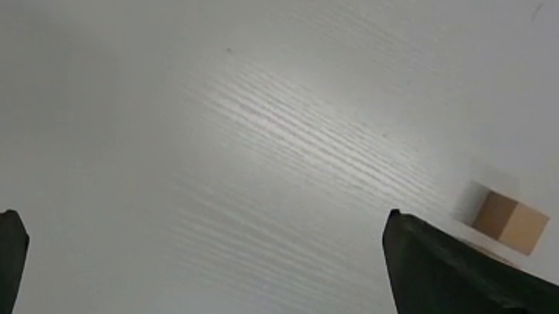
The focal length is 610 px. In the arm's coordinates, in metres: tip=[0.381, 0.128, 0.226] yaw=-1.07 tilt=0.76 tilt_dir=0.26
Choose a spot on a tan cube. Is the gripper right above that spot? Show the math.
Tan cube: pixel (507, 220)
Where the gripper would land: (134, 131)
Offset right in the picture ≈ 0.238 m
Offset up in the picture ≈ -0.064 m
Picture right, in the arm's axes = (cos(yaw), sin(yaw)) = (cos(-1.07), sin(-1.07)) = (0.480, -0.877)
Picture up, in the arm's axes = (-sin(yaw), cos(yaw)) = (0.877, 0.480)
Move = offset right × picture right + offset up × picture up = 0.238 × (0.480, -0.877) + (-0.064) × (0.877, 0.480) = (0.058, -0.239) m
Goal = tip + move = (0.381, 0.128) + (0.058, -0.239) = (0.439, -0.111) m
Distance to move = √(0.058² + (-0.239)²) = 0.246 m
Lined up (within 0.02 m)? 0.246 ≥ 0.02, so no
